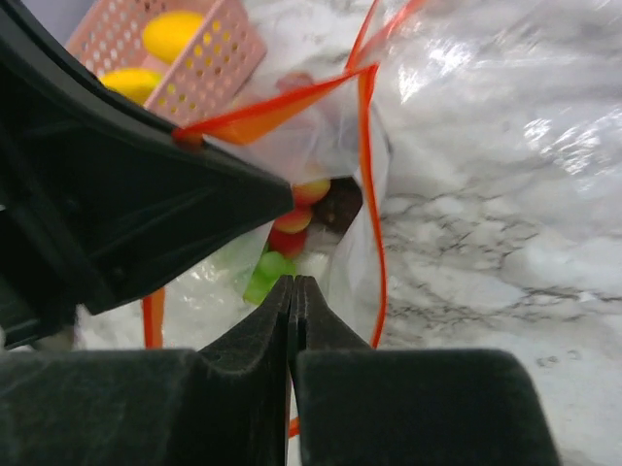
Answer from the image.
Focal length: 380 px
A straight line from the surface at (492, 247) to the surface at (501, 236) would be 0.4 inches long.
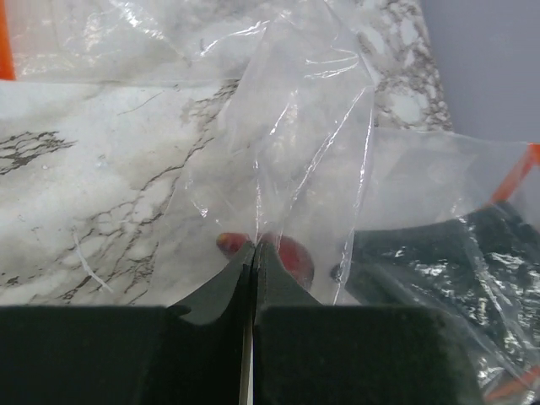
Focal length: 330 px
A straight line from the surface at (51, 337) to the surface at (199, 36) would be 10.3 inches long.
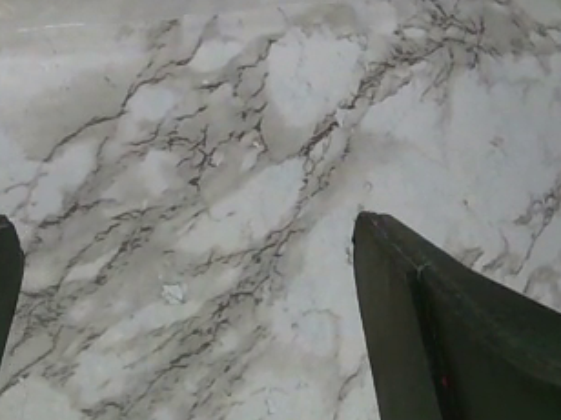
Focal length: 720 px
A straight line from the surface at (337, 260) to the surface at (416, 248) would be 8.2 inches long.
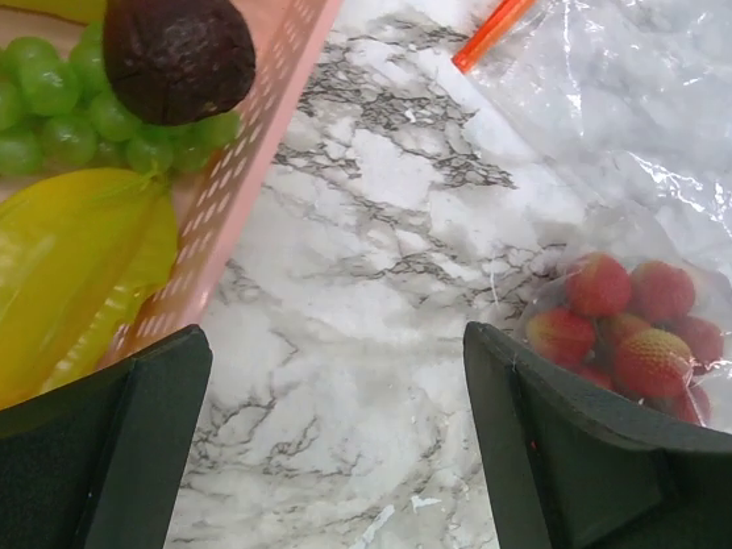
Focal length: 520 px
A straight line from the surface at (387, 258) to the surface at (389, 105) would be 3.7 inches long.
